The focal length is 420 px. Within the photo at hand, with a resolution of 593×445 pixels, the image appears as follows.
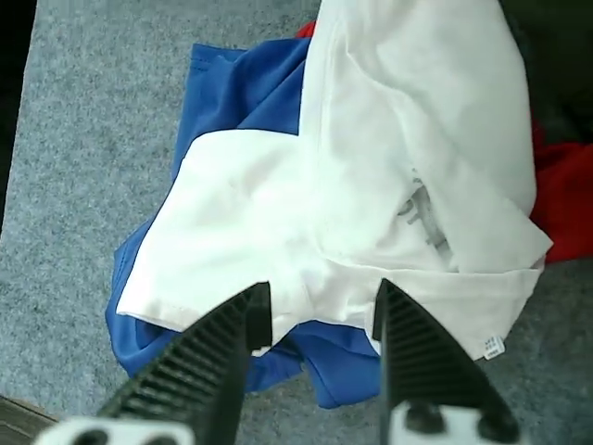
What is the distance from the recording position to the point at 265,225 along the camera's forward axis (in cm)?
25.0

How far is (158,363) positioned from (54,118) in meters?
0.327

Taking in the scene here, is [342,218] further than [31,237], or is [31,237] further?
[31,237]

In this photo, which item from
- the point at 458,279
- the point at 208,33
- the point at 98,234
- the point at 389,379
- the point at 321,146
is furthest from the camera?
the point at 98,234

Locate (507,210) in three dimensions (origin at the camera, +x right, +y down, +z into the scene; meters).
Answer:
(0.106, -0.006, 0.210)

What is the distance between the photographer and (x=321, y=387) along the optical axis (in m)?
0.265

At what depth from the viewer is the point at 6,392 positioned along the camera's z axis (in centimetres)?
36.3

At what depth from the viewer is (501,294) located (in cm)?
21.6

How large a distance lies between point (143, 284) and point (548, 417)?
251 millimetres

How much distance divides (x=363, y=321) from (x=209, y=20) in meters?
0.238

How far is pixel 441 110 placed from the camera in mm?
227

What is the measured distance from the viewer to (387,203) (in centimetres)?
22.1

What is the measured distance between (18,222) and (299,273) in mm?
266

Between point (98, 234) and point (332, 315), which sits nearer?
point (332, 315)

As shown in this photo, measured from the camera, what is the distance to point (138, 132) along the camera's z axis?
1.070 ft

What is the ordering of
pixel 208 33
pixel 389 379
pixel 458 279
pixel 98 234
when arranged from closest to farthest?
1. pixel 389 379
2. pixel 458 279
3. pixel 208 33
4. pixel 98 234

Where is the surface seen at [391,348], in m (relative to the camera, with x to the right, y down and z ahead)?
(0.023, 0.029, 0.098)

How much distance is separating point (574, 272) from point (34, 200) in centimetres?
40.1

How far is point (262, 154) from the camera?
9.78 inches

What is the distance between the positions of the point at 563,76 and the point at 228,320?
0.801 feet

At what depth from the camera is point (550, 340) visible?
0.249m

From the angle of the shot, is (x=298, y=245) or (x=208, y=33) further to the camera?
(x=208, y=33)

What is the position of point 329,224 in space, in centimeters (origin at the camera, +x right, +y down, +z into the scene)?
(1.9, 0.1, 23.5)
